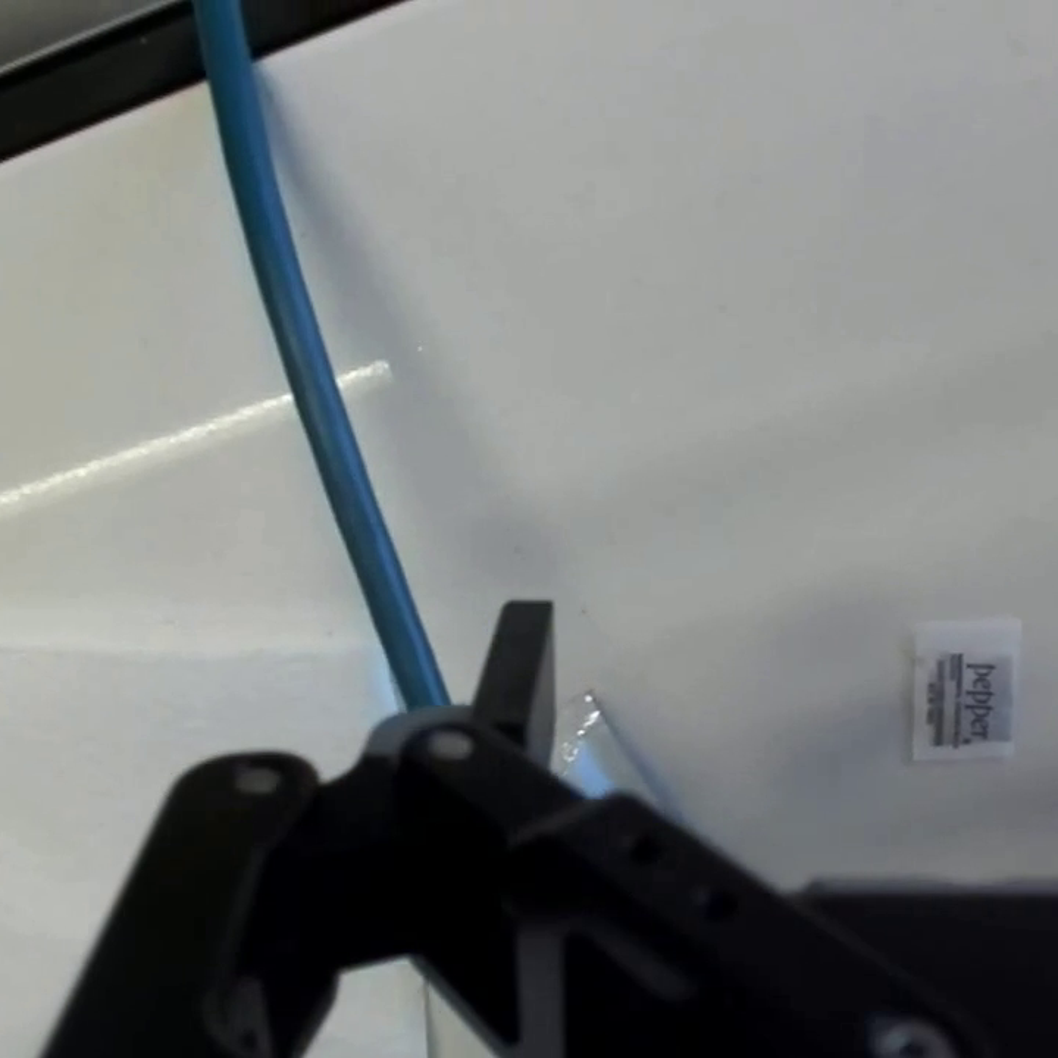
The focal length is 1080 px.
A gripper closing on the lone white sachet needs an opening of about 3 cm.
Seen from the camera, the desk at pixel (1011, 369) lies at a depth of 23 cm.
From where the picture was taken, the lone white sachet is about 26 cm away.
